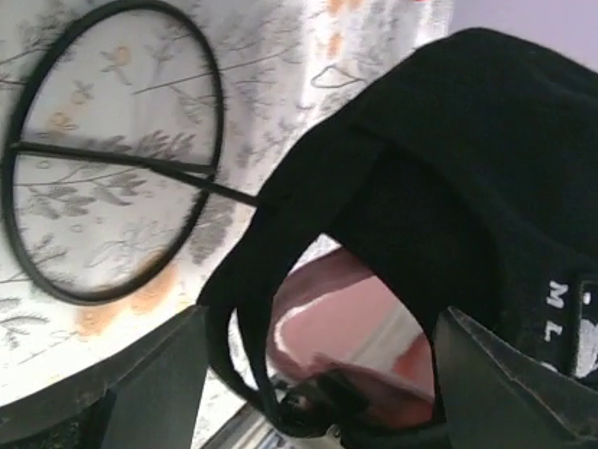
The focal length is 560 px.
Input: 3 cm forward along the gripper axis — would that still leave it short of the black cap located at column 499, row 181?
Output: Yes.
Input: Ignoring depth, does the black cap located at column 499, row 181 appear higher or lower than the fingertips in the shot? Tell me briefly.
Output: In the shot, the black cap located at column 499, row 181 appears higher than the fingertips.
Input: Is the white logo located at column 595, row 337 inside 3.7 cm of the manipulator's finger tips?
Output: No.
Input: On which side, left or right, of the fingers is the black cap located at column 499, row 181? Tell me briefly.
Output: Pretty sure it's right.
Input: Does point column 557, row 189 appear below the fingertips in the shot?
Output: No.
